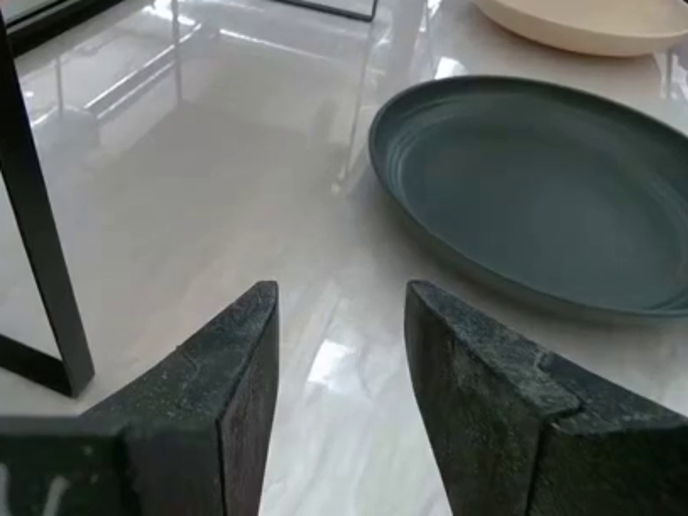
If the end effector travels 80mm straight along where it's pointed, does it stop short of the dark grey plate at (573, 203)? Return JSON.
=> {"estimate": true}
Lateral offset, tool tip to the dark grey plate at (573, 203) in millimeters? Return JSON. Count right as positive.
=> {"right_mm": 147}
